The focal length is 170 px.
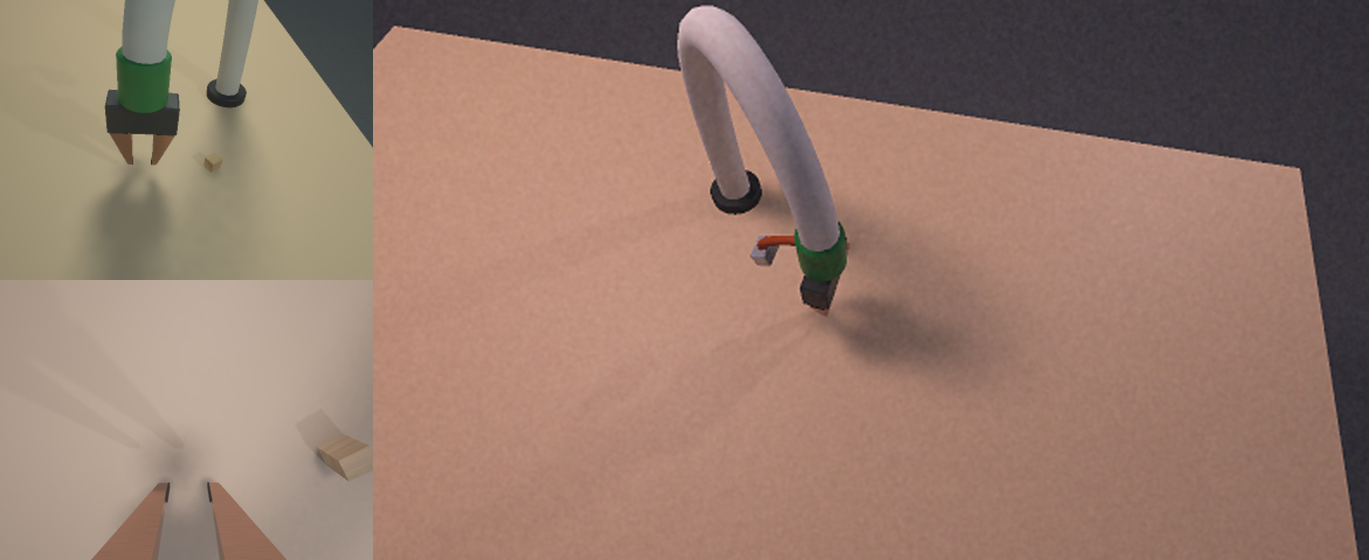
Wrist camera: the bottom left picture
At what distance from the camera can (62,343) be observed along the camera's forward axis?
12.2cm

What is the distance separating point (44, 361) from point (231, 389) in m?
0.143

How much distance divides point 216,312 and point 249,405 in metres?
0.071

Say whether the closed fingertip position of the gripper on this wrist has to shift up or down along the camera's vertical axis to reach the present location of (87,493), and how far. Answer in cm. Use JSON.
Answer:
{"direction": "down", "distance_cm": 2.2}

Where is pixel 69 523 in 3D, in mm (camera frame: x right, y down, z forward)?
(-122, 108, 174)

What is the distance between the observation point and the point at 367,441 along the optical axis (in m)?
0.137

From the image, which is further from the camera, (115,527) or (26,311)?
(115,527)

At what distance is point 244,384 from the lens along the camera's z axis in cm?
12.6

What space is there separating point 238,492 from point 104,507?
5.18 inches

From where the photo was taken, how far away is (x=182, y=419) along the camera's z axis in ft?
0.447

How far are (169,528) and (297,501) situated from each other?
0.127 m

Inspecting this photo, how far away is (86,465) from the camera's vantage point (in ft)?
0.499

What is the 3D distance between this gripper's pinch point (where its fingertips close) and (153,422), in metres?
0.056

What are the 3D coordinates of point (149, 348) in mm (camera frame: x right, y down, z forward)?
(-27, -52, 121)

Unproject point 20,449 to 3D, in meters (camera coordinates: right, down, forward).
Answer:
(-0.149, 0.027, 0.149)

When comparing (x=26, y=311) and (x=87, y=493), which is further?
(x=87, y=493)

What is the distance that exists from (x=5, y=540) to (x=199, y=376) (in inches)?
10.82

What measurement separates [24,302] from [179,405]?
127mm

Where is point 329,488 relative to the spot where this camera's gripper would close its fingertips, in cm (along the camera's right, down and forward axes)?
(12.8, 1.3, 2.3)

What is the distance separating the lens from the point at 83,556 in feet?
0.618

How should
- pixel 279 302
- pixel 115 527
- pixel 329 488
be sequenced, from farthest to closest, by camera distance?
pixel 115 527 → pixel 329 488 → pixel 279 302

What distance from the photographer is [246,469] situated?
14.8 cm

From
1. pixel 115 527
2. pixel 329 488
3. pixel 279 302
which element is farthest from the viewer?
pixel 115 527

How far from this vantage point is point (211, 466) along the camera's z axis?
0.148 meters

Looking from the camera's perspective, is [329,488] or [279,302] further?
[329,488]

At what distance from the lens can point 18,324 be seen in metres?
0.119

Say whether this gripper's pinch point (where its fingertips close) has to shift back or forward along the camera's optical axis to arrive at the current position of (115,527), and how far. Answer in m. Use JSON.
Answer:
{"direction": "forward", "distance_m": 0.046}
